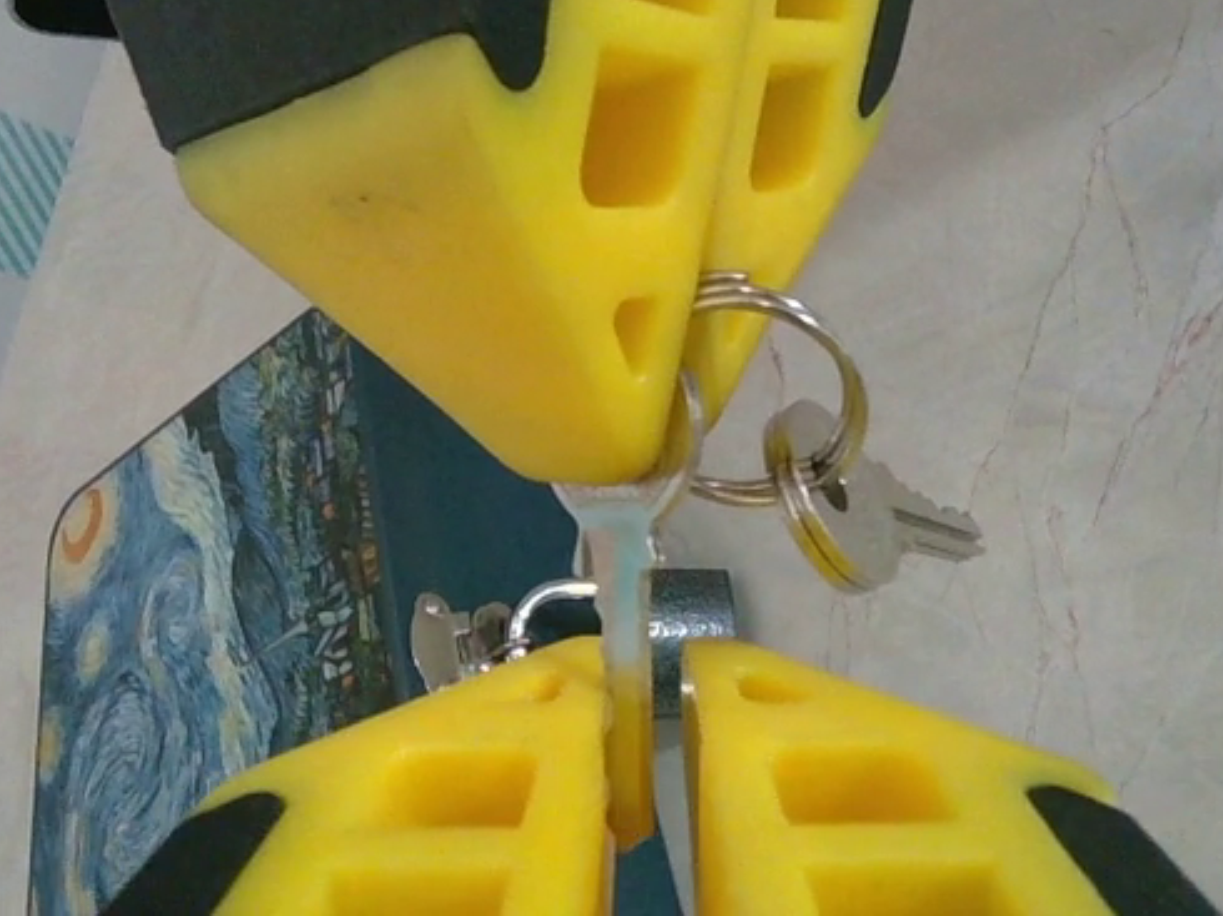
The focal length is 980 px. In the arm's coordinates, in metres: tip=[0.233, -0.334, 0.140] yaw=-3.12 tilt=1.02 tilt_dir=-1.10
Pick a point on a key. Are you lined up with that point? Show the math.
Key: at (854, 527)
Going straight down, the gripper lands at: (1030, 720)
Offset right in the image ≈ 0.025 m (measured in the arm's xy plane; from this camera angle, the point appears left of the landing spot)
Offset up in the image ≈ 0.011 m
Image right, in the arm's axes = (cos(yaw), sin(yaw)) = (cos(-3.12), sin(-3.12)) = (-1.000, -0.022)
Image up, in the arm's axes = (-sin(yaw), cos(yaw)) = (0.022, -1.000)
Move = offset right × image right + offset up × image up = 0.025 × (-1.000, -0.022) + 0.011 × (0.022, -1.000) = (-0.025, -0.012) m
New position = tip + move = (0.233, -0.334) + (-0.025, -0.012) = (0.208, -0.346) m
Length of the move = √((-0.025)² + (-0.012)²) = 0.028 m
Lined up (within 0.02 m)? 0.028 ≥ 0.02, so no
